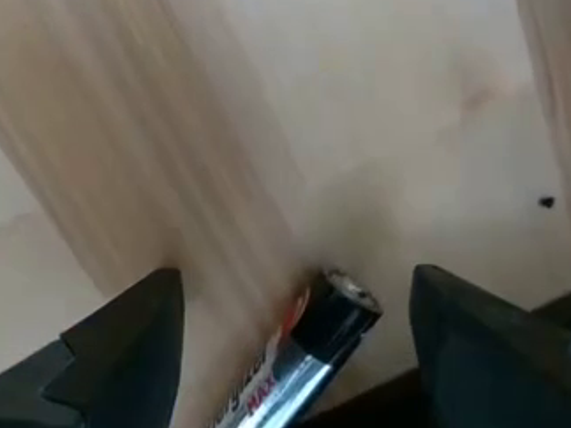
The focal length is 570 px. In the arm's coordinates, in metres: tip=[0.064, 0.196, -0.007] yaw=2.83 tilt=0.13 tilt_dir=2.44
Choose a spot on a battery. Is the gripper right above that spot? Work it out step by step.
Battery: pixel (333, 312)
Where the gripper would land: (298, 291)
Gap right in the picture ≈ 0.003 m
Gap up in the picture ≈ 0.004 m
Picture right, in the arm's axes = (cos(yaw), sin(yaw)) = (cos(2.83), sin(2.83)) = (-0.952, 0.307)
Picture up, in the arm's axes = (-sin(yaw), cos(yaw)) = (-0.307, -0.952)
Move = gap right * picture right + gap up * picture up = 0.003 * (-0.952, 0.307) + 0.004 * (-0.307, -0.952) = (-0.004, -0.003) m
New position = tip + move = (0.064, 0.196) + (-0.004, -0.003) = (0.060, 0.193) m
Distance to move = sqrt((-0.004)^2 + (-0.003)^2) = 0.005 m
Lined up (within 0.02 m)? 0.005 < 0.02, so yes
